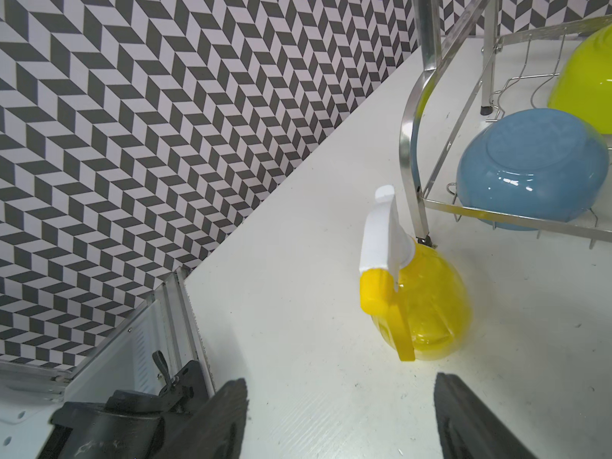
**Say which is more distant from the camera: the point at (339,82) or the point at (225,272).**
point at (339,82)

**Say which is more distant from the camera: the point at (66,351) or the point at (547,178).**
point at (66,351)

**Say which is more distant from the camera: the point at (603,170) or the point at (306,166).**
point at (306,166)

